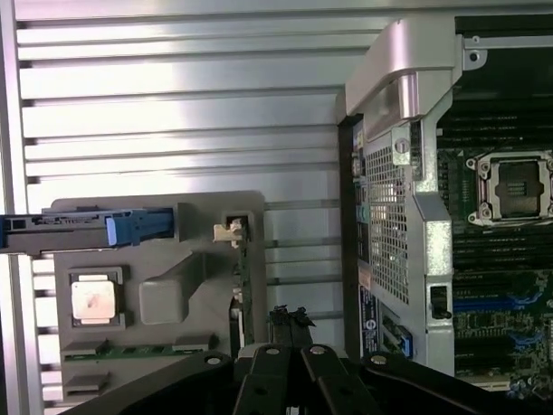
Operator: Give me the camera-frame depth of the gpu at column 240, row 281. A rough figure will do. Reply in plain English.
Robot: 12 inches from the camera.
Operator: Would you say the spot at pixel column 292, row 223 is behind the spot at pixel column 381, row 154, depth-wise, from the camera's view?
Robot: yep
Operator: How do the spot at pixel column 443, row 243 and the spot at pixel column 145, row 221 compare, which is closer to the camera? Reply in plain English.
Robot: The spot at pixel column 443, row 243 is nearer the lens.
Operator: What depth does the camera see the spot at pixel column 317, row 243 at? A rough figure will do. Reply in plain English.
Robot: The depth is 15 inches.
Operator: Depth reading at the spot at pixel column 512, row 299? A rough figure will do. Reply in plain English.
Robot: 14 inches.
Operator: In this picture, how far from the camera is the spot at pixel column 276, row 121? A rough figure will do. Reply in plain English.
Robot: 15 inches or so.
